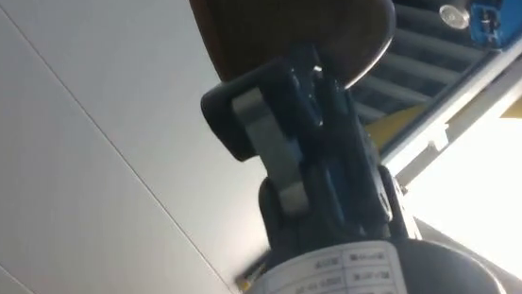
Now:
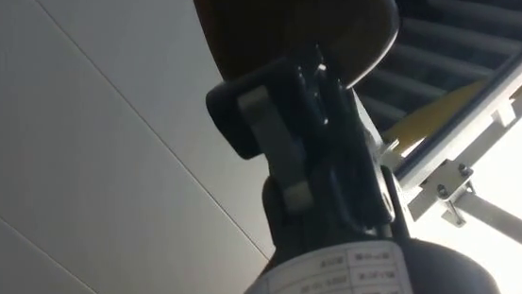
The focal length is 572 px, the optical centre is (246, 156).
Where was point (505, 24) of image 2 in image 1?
[442, 54]
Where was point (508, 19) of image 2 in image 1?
[445, 50]
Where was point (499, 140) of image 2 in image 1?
[432, 163]
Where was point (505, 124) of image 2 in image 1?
[438, 148]
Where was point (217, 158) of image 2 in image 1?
[169, 166]
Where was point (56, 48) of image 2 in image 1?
[16, 50]
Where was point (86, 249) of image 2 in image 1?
[32, 251]
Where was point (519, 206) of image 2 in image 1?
[449, 225]
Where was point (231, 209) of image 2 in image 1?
[180, 217]
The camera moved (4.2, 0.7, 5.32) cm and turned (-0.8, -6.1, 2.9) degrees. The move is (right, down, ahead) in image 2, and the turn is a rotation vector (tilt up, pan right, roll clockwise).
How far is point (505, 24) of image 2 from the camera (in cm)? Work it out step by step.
In image 1: (442, 54)
Lens distortion: small
With the camera's turn undone = (442, 54) rotated by (0.8, 6.1, -2.9) degrees = (508, 29)
Parallax in y = 29 − 24 = 5 px, too small to triangulate
Depth by eye ≈ 223.5 cm
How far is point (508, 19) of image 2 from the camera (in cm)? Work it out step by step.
In image 1: (445, 50)
Lens distortion: small
With the camera's turn undone = (445, 50) rotated by (0.8, 6.1, -2.9) degrees = (511, 25)
Parallax in y = 25 − 19 = 6 px, too small to triangulate
Depth by eye ≈ 221.8 cm
